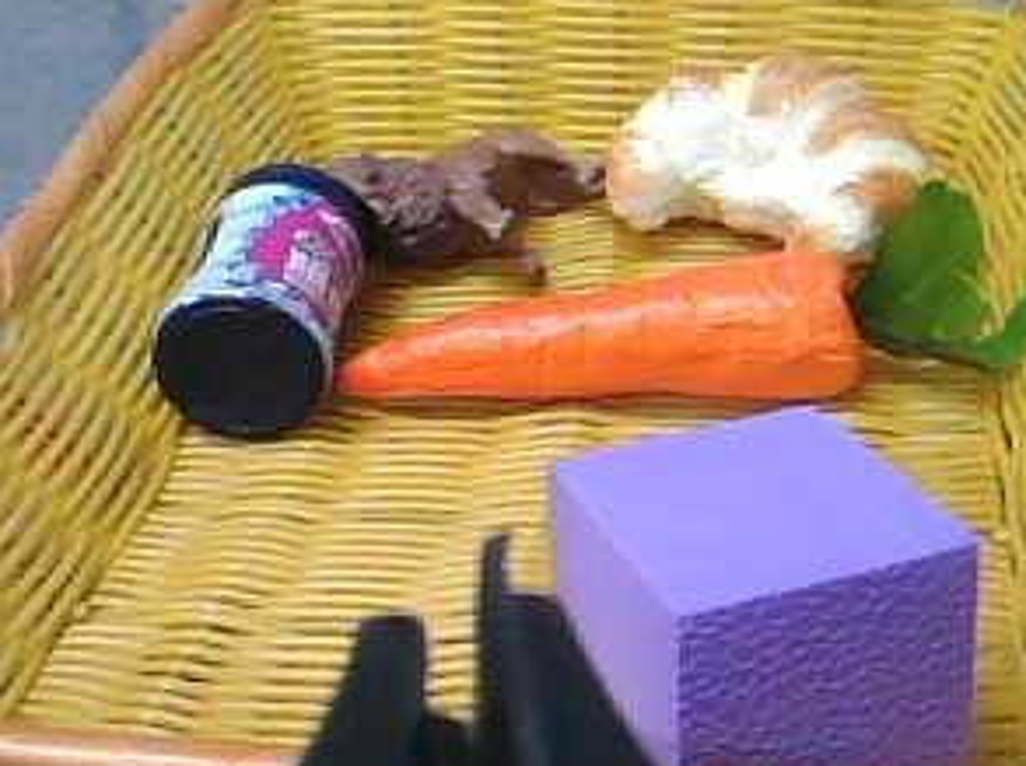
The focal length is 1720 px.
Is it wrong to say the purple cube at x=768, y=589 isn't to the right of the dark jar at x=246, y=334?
Yes.
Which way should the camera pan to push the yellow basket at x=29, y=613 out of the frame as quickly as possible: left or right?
Right.
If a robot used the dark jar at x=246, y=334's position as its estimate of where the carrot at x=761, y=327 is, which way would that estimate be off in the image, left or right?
Left.
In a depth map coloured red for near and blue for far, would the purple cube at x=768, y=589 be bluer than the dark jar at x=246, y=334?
No.
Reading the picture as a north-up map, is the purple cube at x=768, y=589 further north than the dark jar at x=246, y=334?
No.
